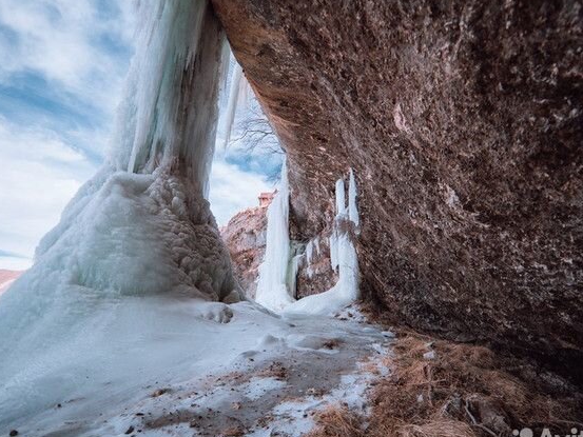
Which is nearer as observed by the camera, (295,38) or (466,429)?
(466,429)

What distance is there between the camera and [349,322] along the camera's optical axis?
5.30m

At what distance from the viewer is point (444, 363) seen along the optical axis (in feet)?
9.01

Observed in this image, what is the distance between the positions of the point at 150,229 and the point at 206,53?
2.84 metres

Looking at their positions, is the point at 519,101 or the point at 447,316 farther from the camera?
the point at 447,316

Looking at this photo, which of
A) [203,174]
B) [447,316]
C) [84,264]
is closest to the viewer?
[84,264]

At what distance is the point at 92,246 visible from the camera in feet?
11.8

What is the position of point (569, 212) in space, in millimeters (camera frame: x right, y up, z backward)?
(1584, 36, -2006)

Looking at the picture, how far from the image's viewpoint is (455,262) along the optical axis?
3.47m

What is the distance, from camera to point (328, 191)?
7.85m

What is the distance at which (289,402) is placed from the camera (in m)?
2.17

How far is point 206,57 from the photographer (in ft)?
16.9

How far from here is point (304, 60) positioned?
4015 mm

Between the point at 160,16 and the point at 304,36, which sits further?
the point at 160,16

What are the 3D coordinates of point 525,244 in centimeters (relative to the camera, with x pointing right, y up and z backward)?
(166, -19, -250)

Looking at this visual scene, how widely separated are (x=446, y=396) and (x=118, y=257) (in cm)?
331

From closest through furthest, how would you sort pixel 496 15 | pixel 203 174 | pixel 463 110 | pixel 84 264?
pixel 496 15 < pixel 463 110 < pixel 84 264 < pixel 203 174

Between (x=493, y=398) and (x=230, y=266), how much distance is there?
394cm

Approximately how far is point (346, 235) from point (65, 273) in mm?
4588

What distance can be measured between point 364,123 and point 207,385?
9.32ft

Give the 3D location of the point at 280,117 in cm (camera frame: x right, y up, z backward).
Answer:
(-21, 190, -638)

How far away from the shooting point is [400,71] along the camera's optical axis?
250 cm

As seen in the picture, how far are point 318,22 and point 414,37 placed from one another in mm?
1266
